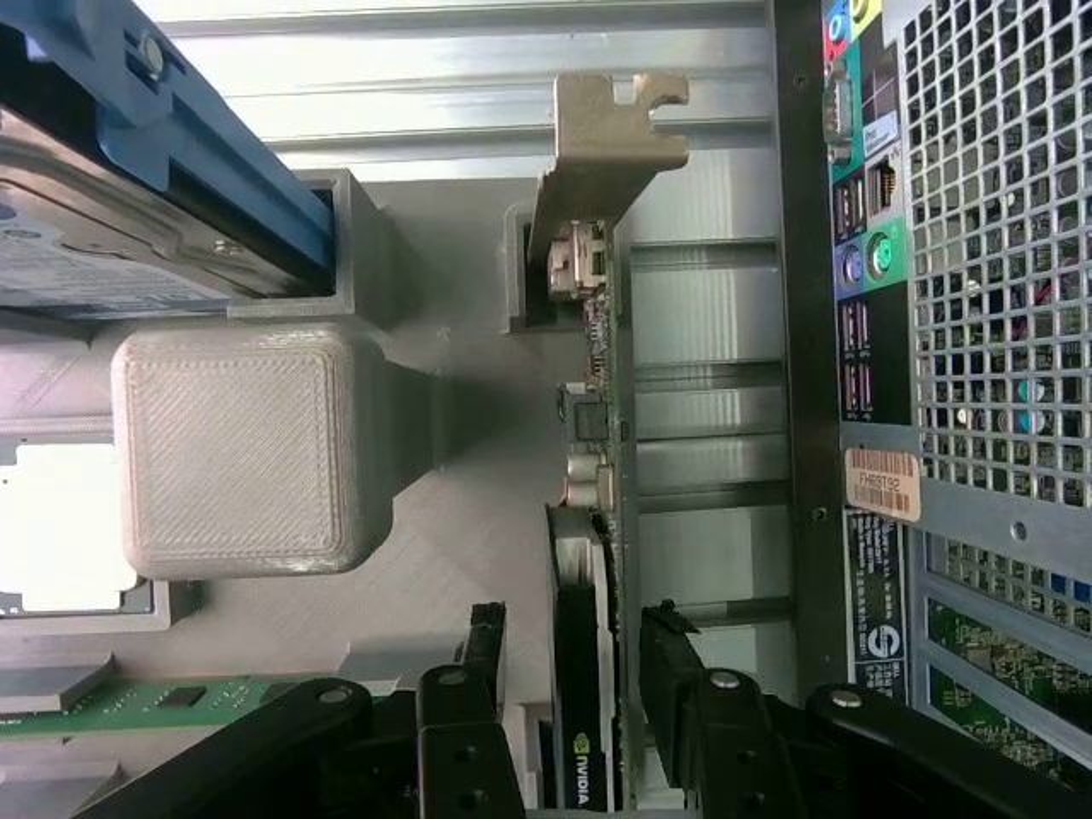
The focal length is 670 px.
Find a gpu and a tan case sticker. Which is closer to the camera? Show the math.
Gpu: pixel (580, 630), depth ≈ 14.0 cm
Tan case sticker: pixel (886, 485), depth ≈ 18.1 cm
Comparison: 14.0 < 18.1
Answer: gpu
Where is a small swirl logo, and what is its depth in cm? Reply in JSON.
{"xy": [580, 749], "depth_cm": 14.2}
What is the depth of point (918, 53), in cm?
15.8
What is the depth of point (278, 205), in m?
0.139
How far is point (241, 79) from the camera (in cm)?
21.8
